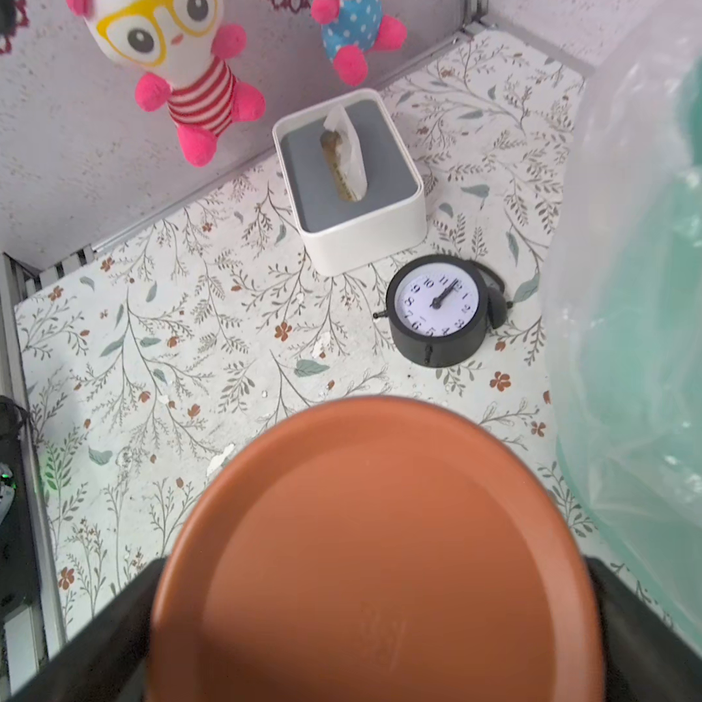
Please check if the tissue box's width goes beyond 20 centimeters. Answer yes or no.
=> No
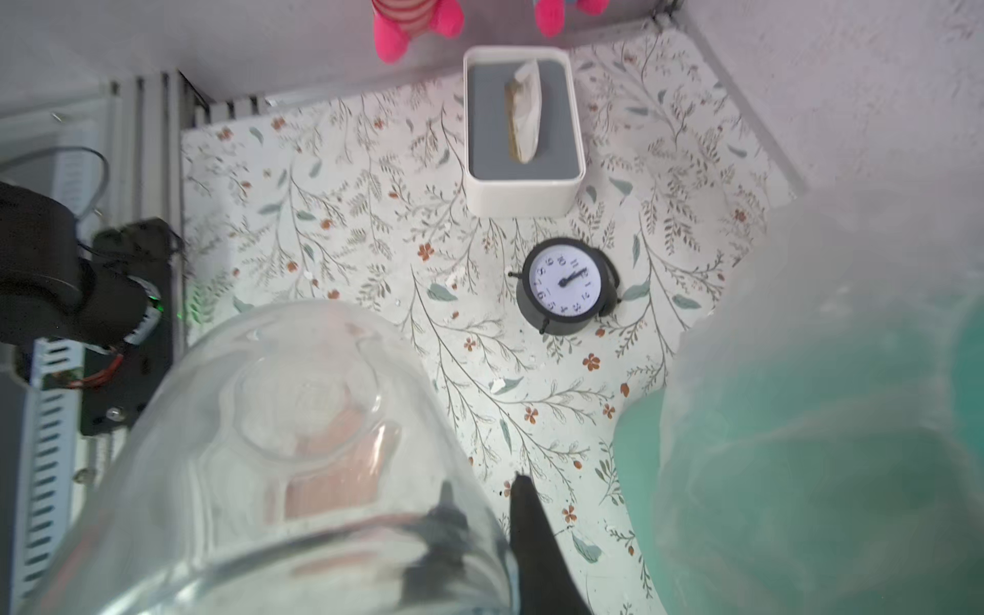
Please check if the white tissue box's width goes beyond 7 centimeters. Answer yes or no.
=> Yes
